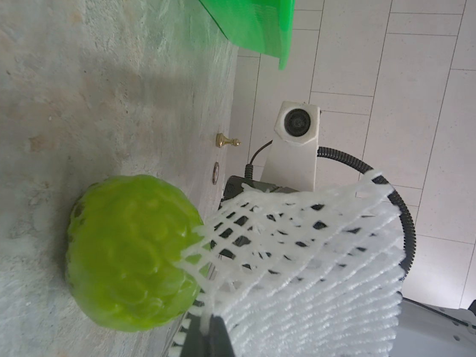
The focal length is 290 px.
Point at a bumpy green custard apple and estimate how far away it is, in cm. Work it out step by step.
Location: (135, 220)
Opposite edges: (67, 249), (180, 255)
Span in pixels = sqrt((180 - 67)^2 + (255 - 249)^2) = 113 px
Actual span: about 5.1 cm
Distance = focal length * actual span / span in pixels = 290 * 5.1 / 113 = 13.1 cm
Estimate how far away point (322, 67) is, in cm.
60.8
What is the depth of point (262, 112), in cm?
65.4
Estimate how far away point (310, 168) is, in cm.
26.9
